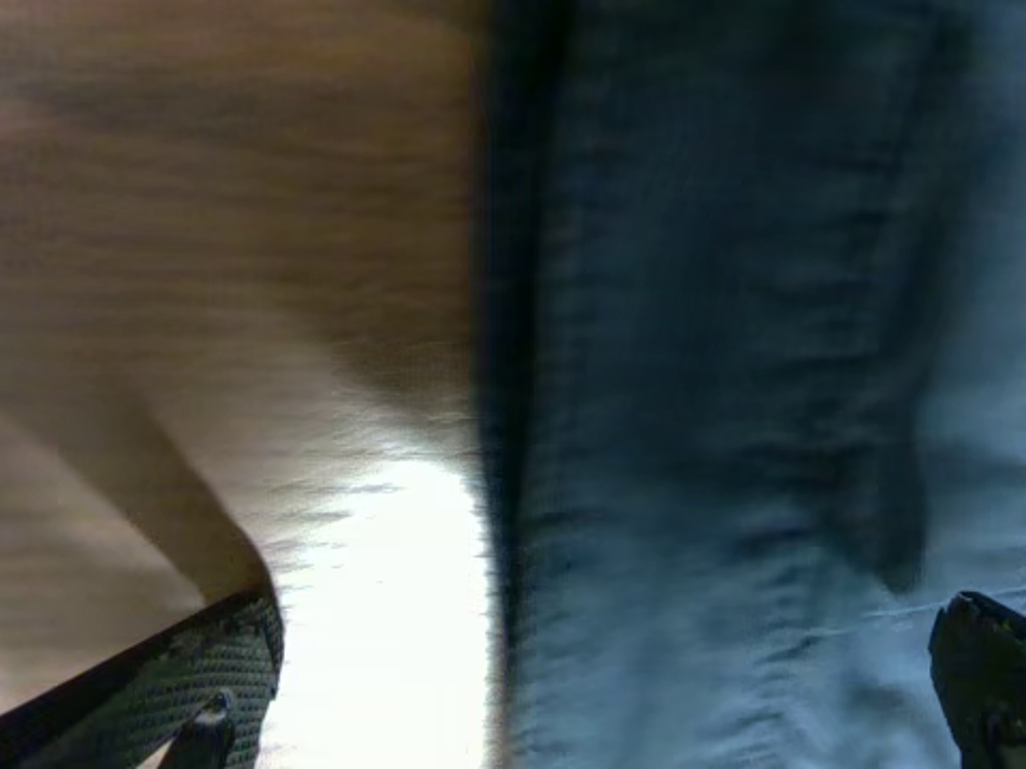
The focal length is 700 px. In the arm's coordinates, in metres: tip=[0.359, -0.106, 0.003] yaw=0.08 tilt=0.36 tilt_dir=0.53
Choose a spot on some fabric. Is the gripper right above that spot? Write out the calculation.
Fabric: at (888, 231)
Going straight down, the gripper lands at: (583, 594)
Offset right in the picture ~ 0.045 m
Offset up in the picture ~ 0.053 m
Picture right, in the arm's axes = (cos(yaw), sin(yaw)) = (cos(0.08), sin(0.08)) = (0.997, 0.080)
Picture up, in the arm's axes = (-sin(yaw), cos(yaw)) = (-0.080, 0.997)
Move = offset right * picture right + offset up * picture up = 0.045 * (0.997, 0.080) + 0.053 * (-0.080, 0.997) = (0.041, 0.056) m
Target = tip + move = (0.359, -0.106) + (0.041, 0.056) = (0.400, -0.050) m
Length of the move = sqrt(0.041**2 + 0.056**2) = 0.069 m
Lined up (within 0.02 m)? 0.069 >= 0.02, so no
